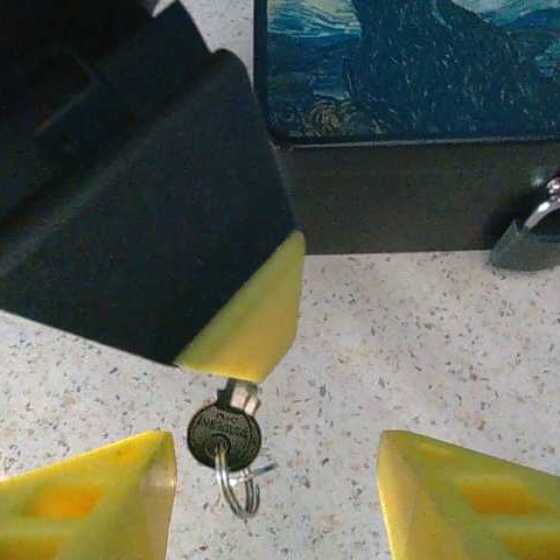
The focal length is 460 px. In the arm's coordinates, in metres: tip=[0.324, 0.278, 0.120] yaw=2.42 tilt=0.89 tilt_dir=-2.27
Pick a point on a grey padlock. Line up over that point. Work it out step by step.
Grey padlock: at (522, 250)
Going straight down, the gripper lands at: (283, 473)
Error right in the picture ~ 0.106 m
Error up in the picture ~ 0.088 m
Picture right, in the arm's axes = (cos(yaw), sin(yaw)) = (cos(2.42), sin(2.42)) = (-0.751, 0.661)
Picture up, in the arm's axes = (-sin(yaw), cos(yaw)) = (-0.661, -0.751)
Move = error right * picture right + error up * picture up = 0.106 * (-0.751, 0.661) + 0.088 * (-0.661, -0.751) = (-0.138, 0.004) m
Goal = tip + move = (0.324, 0.278) + (-0.138, 0.004) = (0.186, 0.282) m
Length of the move = sqrt((-0.138)**2 + 0.004**2) = 0.138 m
Already lined up (within 0.02 m)? 0.138 >= 0.02, so no
